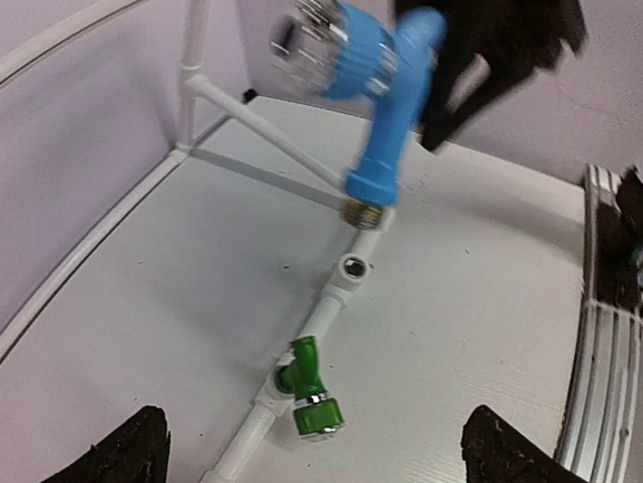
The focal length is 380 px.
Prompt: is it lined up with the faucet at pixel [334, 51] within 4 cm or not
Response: No.

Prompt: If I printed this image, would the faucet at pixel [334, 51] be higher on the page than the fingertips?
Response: Yes.

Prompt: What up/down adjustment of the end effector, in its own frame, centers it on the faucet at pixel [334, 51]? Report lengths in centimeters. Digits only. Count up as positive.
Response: 9

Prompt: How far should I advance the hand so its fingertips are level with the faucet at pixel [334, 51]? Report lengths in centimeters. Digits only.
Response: 6

